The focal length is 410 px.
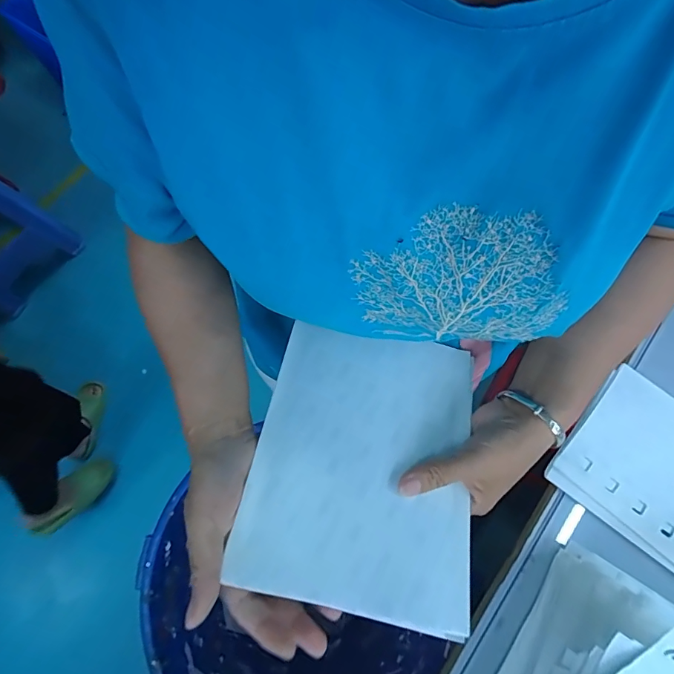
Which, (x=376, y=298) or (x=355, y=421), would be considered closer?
(x=376, y=298)

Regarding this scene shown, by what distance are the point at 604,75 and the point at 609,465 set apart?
484mm

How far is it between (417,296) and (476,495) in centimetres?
16.8

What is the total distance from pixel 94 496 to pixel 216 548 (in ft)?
3.737

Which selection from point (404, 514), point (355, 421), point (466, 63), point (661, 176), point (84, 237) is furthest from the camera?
point (84, 237)

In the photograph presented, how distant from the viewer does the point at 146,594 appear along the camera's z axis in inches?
25.82

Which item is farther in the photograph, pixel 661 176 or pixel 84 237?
pixel 84 237

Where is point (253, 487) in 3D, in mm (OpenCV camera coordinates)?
(-63, 113, 312)

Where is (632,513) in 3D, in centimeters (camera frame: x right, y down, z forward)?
(34.7, 20.7, 48.8)

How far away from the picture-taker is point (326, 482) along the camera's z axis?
0.315 metres

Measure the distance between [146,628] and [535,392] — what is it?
68.6cm

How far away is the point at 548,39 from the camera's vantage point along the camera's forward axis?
167 mm

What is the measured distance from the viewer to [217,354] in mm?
345

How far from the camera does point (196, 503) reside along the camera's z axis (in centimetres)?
28.5

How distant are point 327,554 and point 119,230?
164.2cm

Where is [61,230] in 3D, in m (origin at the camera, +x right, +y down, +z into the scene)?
(-1.012, -0.392, 1.524)

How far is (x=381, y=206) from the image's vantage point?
0.762 feet

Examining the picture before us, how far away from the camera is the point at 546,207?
21.8 centimetres

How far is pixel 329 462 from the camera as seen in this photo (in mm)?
325

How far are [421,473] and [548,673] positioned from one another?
26.1cm

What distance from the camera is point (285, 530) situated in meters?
0.294

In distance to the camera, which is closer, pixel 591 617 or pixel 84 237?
pixel 591 617

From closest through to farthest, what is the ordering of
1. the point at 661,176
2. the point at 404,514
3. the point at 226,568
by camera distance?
the point at 661,176
the point at 226,568
the point at 404,514
